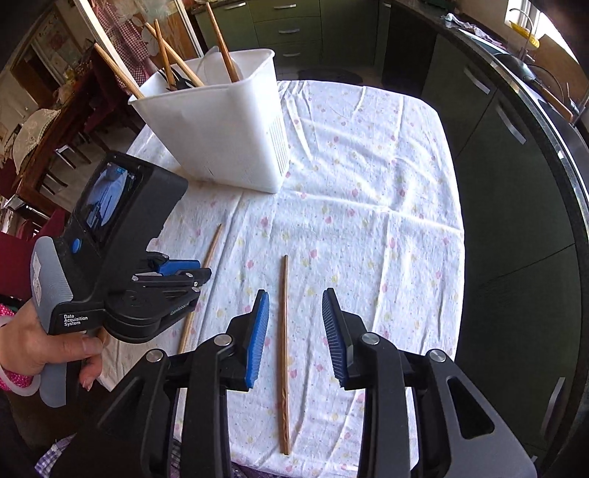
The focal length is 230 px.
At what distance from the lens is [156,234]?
11.2 centimetres

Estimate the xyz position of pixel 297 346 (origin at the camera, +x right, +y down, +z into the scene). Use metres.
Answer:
(0.005, 0.104, 0.211)

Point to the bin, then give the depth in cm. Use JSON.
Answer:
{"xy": [220, 129], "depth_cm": 17.0}

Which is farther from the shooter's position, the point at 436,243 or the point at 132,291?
the point at 436,243

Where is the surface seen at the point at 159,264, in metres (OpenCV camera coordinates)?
(-0.128, 0.021, 0.190)

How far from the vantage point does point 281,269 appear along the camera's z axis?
0.239 m

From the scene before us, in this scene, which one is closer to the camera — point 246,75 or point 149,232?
point 149,232

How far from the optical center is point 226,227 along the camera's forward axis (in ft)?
0.859

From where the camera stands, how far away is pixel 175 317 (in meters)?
0.135

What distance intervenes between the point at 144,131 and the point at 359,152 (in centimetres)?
43.8

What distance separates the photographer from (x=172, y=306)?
0.129 meters

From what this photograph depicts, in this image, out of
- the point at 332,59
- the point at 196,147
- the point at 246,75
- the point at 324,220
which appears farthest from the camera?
the point at 332,59

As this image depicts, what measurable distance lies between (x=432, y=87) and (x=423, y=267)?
2.806 feet

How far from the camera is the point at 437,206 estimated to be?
0.241 m

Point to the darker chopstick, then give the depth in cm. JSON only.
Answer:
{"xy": [284, 331], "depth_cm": 21.3}

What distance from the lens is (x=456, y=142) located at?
1.797ft

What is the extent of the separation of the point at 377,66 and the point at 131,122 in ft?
6.554

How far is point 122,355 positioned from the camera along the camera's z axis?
0.729ft

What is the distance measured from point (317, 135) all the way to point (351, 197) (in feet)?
0.365
